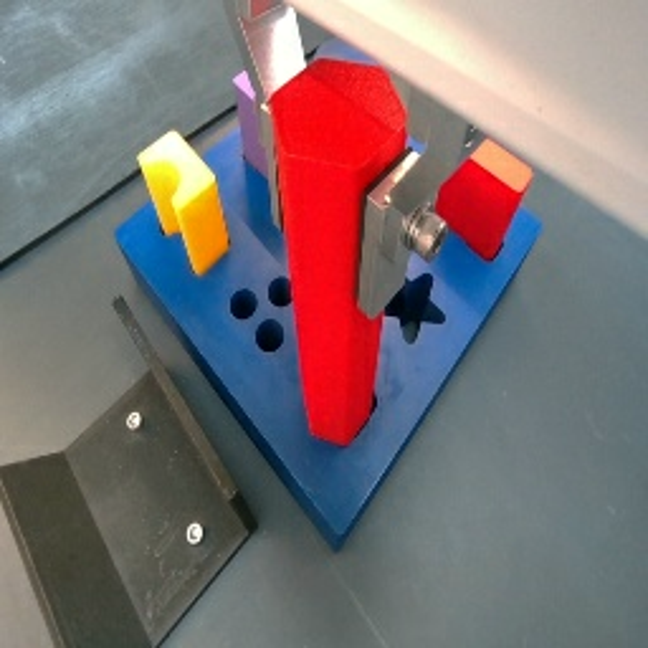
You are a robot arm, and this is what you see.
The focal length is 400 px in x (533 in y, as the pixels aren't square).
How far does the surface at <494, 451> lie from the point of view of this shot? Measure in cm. Looks like 27.8 cm.
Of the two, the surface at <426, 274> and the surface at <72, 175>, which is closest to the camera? Should be the surface at <426, 274>.
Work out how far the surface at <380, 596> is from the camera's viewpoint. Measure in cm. 24.3 cm.
